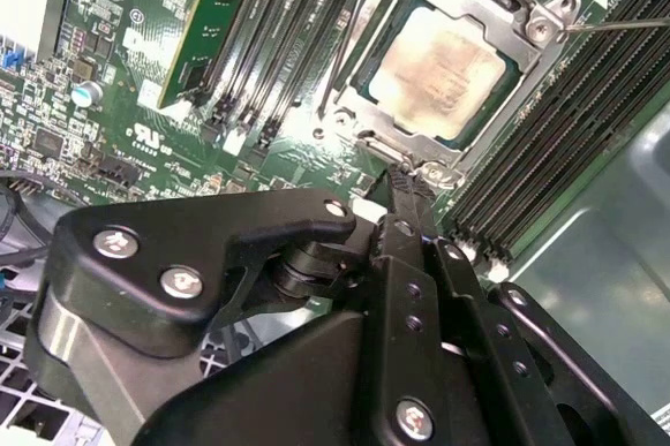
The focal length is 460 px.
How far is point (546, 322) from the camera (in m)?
0.114
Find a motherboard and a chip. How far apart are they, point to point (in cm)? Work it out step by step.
Motherboard: at (232, 116), depth ≈ 18.6 cm
Chip: at (436, 76), depth ≈ 17.7 cm
Gap across the image ≈ 8.3 cm
Depth gap = 18.6 - 17.7 = 0.9 cm
Straight-line distance = √(gap across the image² + depth gap²) = √(8.3² + 0.9²) = 8.3 cm
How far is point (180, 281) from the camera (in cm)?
6.9
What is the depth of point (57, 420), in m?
0.207
